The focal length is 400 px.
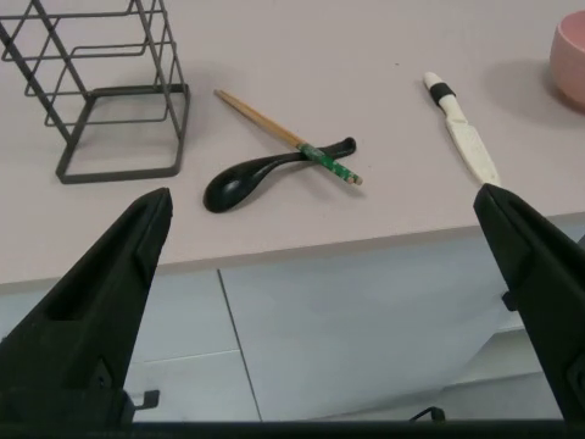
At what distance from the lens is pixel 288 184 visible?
381 millimetres

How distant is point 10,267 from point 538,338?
0.38 meters

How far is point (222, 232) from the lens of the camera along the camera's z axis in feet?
1.13

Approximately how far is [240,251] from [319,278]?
9.9 centimetres

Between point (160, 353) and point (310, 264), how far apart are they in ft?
0.83

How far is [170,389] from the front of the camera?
0.60 metres

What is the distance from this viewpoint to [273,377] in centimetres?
61.5

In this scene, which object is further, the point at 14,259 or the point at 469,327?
the point at 469,327

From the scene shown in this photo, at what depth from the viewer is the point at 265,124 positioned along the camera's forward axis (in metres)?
0.43

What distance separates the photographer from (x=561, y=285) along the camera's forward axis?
8.6 centimetres

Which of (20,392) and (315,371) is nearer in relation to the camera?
(20,392)

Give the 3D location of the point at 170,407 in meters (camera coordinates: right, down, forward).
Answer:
(-0.209, 0.322, 0.677)

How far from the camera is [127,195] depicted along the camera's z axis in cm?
37.9

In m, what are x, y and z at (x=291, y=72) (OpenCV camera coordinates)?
(-0.001, -0.194, 0.528)

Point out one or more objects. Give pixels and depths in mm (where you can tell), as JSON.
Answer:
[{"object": "black spoon", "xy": [234, 185], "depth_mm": 351}, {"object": "dark wire rack", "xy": [93, 73]}, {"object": "white knife", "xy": [461, 124], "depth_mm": 427}]

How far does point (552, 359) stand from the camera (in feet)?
0.29

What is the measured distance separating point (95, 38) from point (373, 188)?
0.50 m

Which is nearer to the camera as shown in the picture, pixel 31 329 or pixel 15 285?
pixel 31 329
